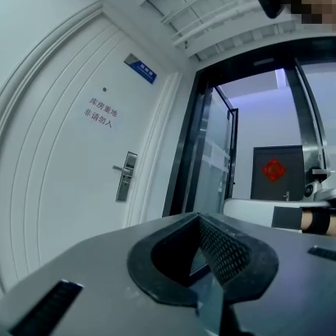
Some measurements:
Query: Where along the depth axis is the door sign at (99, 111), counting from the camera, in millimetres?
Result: Its depth is about 684 mm.
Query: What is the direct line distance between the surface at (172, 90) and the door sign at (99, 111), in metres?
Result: Looks like 0.659 m.
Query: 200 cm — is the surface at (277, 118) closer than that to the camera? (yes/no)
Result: no
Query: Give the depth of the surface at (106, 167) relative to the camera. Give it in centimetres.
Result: About 74.4 cm from the camera.
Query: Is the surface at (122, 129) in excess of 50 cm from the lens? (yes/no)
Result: yes
